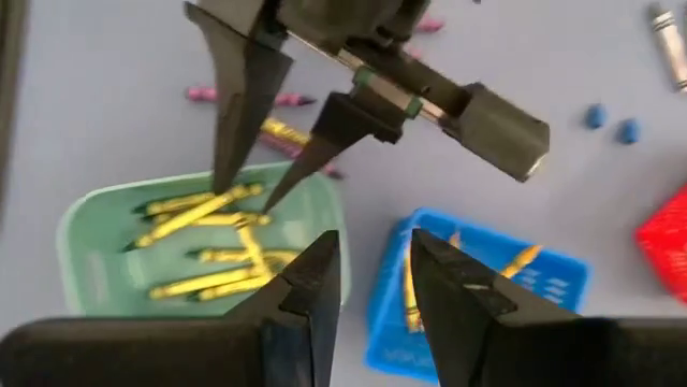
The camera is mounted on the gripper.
[request] Across the image, toward the blue tray @ (556, 274), which way does the yellow crayon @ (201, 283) need to go? Left or right?
[reply] Right.
[request] Is the gripper on the left-hand side of the green tray @ (111, 275)? Reply YES or NO.
[reply] NO.
